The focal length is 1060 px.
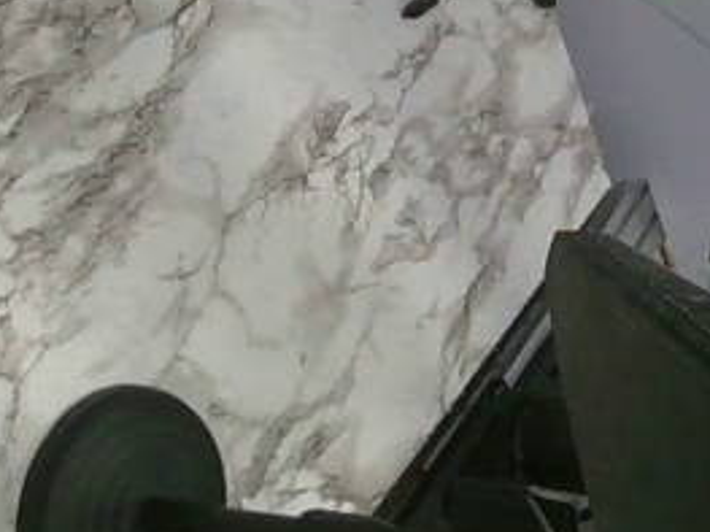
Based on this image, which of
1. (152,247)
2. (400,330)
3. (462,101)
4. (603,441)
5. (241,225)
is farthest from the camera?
(462,101)

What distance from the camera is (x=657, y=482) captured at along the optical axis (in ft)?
0.369

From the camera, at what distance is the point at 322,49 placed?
613mm

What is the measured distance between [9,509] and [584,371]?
0.356 m

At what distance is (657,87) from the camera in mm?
895

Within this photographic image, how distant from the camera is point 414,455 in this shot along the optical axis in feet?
2.185

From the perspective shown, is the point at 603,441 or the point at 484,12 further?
the point at 484,12

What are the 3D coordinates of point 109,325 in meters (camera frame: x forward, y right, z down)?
(0.481, -0.112, 0.026)

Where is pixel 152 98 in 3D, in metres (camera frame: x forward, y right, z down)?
(0.506, -0.099, -0.082)

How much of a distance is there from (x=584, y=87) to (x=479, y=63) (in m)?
0.198

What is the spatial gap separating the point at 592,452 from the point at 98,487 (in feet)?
1.167

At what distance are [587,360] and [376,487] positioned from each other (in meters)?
0.512

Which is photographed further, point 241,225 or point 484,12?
point 484,12

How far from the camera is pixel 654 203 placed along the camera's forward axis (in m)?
0.970

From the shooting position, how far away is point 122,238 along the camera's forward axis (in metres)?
0.488

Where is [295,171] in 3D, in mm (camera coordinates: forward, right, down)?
(588, -34, -53)

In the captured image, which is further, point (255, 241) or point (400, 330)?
point (400, 330)

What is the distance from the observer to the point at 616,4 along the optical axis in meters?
0.863

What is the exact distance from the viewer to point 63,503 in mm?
443

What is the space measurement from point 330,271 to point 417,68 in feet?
0.543

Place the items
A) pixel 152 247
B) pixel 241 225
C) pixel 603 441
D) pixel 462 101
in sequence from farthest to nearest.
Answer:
pixel 462 101
pixel 241 225
pixel 152 247
pixel 603 441

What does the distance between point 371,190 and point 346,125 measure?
0.043 meters

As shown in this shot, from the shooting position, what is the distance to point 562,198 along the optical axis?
2.768 ft
